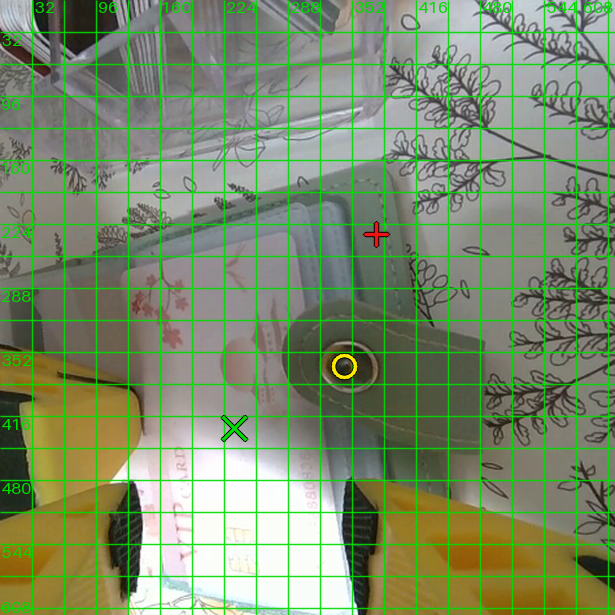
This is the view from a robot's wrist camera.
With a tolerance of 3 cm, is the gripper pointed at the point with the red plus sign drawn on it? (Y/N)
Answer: N
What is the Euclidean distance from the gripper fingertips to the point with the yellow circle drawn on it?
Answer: Straight-line range from the fingertips to the point with the yellow circle drawn on it: 3.5 cm.
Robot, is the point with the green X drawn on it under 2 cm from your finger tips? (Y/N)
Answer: N
